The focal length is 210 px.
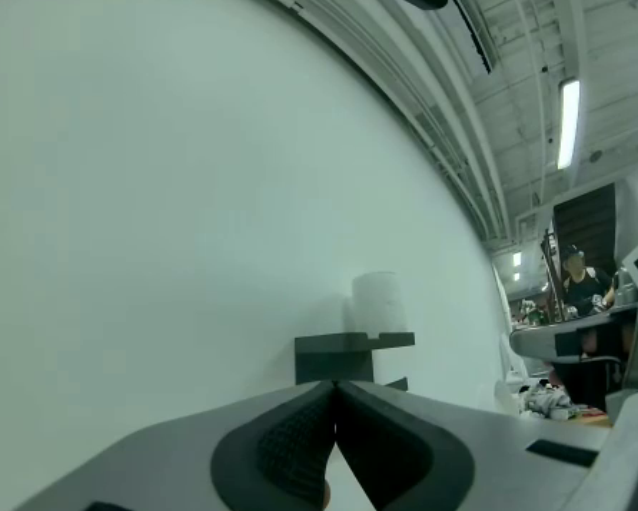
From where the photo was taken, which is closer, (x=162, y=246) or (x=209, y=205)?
(x=162, y=246)

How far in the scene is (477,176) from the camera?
1835 millimetres

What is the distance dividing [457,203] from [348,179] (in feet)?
6.761

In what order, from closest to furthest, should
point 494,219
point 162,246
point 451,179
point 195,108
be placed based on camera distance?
point 162,246
point 195,108
point 451,179
point 494,219

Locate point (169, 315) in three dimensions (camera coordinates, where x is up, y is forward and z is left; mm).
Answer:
(-59, 196, 156)

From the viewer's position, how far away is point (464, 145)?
1.522 meters

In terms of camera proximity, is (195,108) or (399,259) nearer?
(195,108)

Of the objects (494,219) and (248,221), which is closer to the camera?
(248,221)

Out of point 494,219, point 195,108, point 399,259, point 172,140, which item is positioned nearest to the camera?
point 172,140

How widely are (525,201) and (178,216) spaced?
4.284 m

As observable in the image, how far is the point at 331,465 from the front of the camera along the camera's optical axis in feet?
0.761

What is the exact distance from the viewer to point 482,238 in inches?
127.08

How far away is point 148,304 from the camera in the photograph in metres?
0.185

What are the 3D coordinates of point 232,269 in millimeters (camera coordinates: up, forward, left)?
(-17, 260, 108)

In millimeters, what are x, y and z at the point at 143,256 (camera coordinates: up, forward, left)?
(2, 197, 186)

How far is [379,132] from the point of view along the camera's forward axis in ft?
3.026

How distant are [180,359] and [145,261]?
0.360ft

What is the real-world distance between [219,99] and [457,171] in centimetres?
232.5

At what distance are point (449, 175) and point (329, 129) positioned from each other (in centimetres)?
199.0

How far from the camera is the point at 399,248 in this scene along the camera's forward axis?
615 millimetres

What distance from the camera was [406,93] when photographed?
129.5cm

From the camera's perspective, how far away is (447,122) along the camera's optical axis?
56.82 inches

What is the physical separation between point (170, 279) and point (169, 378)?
4.02 inches
